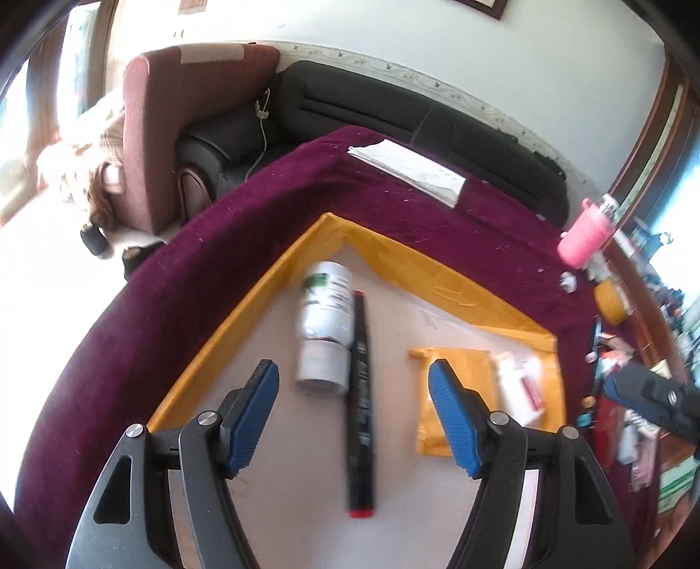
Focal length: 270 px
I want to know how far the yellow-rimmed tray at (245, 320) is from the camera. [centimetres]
The camera's distance to the yellow-rimmed tray at (245, 320) comes out to 13.2 cm.
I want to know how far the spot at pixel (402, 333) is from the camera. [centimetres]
The camera's distance to the spot at pixel (402, 333) comes out to 18.7 cm.
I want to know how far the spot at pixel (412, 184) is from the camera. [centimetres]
The camera's distance to the spot at pixel (412, 184) comes out to 37.4 cm.
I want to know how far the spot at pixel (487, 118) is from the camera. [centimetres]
The camera's distance to the spot at pixel (487, 118) comes out to 113.5 cm.
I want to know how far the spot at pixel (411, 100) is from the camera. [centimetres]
The camera's distance to the spot at pixel (411, 100) comes out to 105.7 cm.
